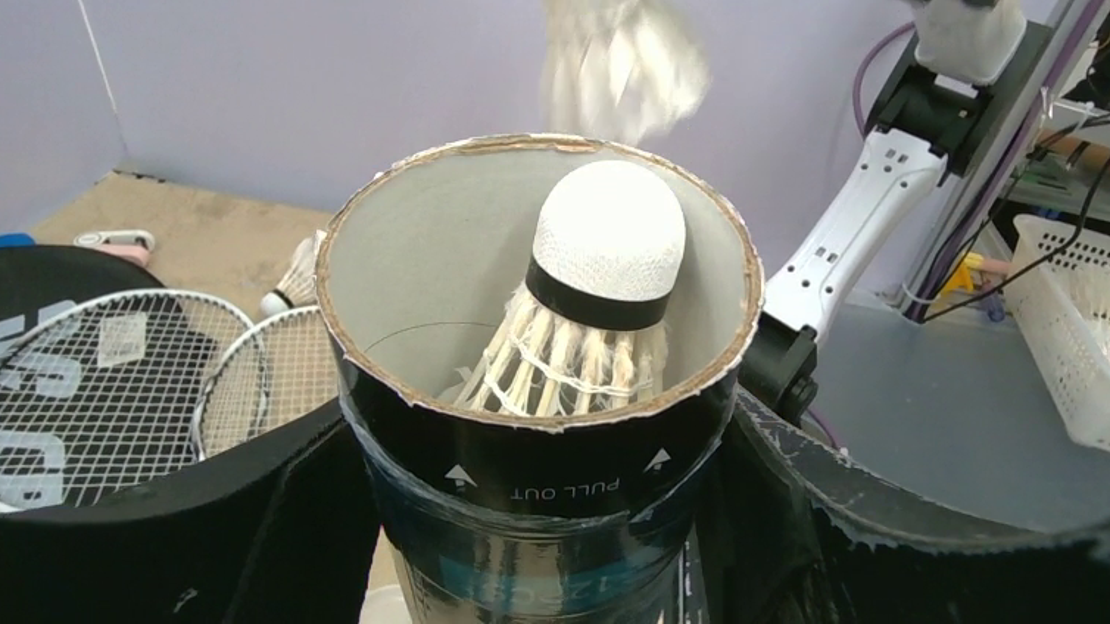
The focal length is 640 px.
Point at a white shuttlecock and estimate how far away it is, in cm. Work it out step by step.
Position in the image: (574, 355)
Opposite edges: (525, 274), (666, 337)
Apparent size = sqrt((666 - 525)**2 + (337 - 274)**2) = 154 px
Physical size ~ 2.5 cm
Depth = focal length * physical size / apparent size = 640 * 2.5 / 154 = 10.4 cm
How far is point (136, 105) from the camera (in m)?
0.78
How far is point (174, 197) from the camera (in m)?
0.76
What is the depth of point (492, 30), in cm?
67.8
